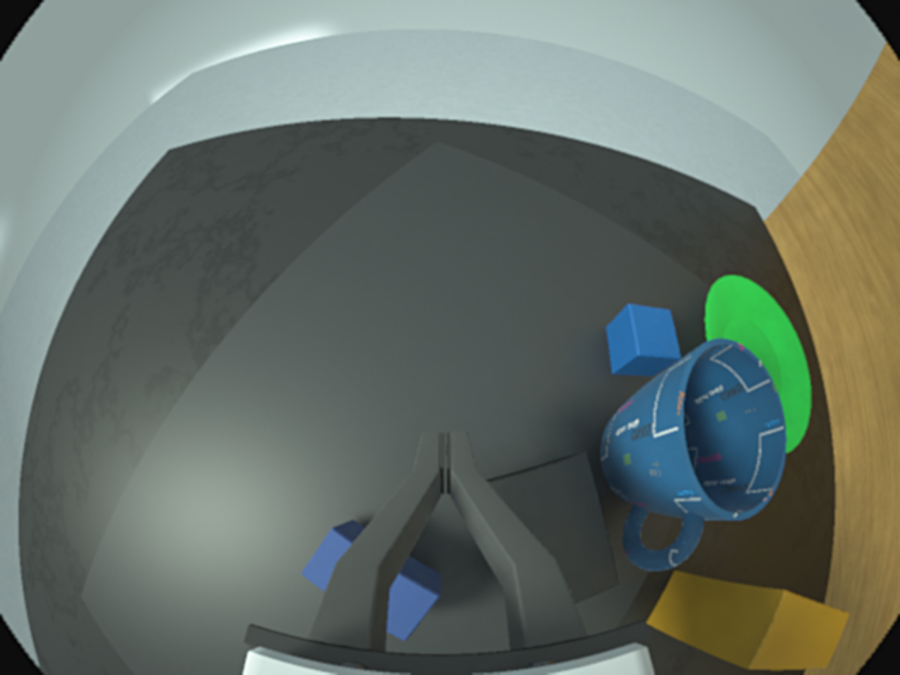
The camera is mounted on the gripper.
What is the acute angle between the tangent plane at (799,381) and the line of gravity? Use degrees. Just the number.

65

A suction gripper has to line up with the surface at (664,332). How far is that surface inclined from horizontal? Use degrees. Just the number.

0

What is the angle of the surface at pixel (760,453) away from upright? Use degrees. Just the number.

1

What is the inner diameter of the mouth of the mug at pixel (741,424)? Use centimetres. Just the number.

7.6

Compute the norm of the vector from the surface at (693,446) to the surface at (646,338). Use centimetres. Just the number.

8.1

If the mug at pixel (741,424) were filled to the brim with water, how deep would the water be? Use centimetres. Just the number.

7.9

